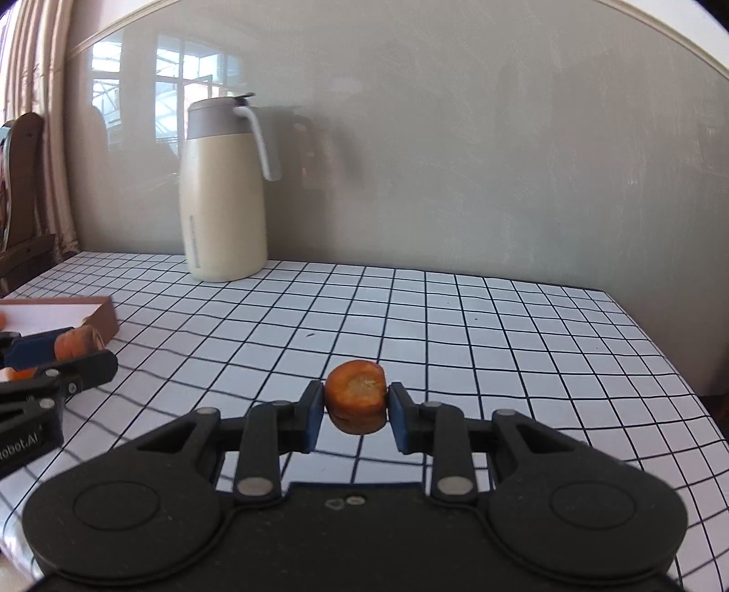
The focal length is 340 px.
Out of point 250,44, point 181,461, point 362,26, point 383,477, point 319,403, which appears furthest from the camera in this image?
point 250,44

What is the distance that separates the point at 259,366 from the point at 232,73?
19.94 inches

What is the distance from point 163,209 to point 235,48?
35.0 centimetres

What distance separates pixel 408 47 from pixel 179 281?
0.514m

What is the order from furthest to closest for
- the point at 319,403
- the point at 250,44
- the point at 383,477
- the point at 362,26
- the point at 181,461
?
the point at 250,44 > the point at 362,26 > the point at 383,477 > the point at 319,403 > the point at 181,461

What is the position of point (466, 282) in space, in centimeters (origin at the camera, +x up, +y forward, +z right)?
(4.3, 50.3, 16.8)

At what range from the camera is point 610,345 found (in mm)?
345

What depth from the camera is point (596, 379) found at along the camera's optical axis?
0.290m

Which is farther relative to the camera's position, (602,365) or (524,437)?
(602,365)

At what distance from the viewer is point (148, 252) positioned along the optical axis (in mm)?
649

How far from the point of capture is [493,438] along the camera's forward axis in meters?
0.084

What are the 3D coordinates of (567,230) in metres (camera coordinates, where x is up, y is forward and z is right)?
(0.134, 0.484, 0.357)

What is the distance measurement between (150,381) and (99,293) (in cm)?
29.3

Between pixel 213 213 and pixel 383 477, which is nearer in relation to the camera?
pixel 383 477

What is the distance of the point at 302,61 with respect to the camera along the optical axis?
1.440ft

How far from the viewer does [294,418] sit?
0.319 ft

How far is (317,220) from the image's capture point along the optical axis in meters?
0.558

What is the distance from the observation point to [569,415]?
25.0 cm

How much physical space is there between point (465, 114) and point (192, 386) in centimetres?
51.2

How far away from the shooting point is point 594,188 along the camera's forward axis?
0.442 m

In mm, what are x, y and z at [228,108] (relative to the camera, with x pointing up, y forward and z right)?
(276, 382, -175)

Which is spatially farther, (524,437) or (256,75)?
(256,75)

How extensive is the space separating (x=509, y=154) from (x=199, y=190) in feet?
1.525
